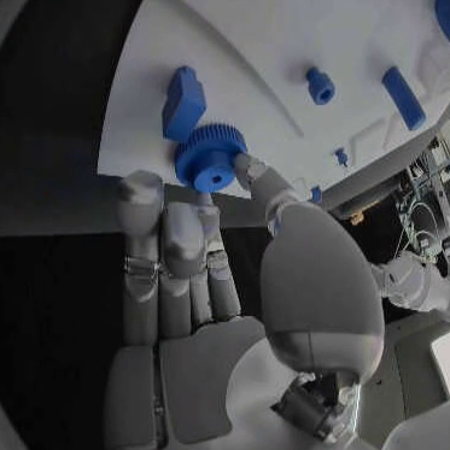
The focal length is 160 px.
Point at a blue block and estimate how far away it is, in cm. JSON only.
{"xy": [181, 100], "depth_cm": 5.5}
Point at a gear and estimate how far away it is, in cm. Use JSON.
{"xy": [210, 156], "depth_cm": 11.6}
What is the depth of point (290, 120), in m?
0.121
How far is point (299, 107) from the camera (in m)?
0.096
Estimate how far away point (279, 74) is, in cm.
7.1
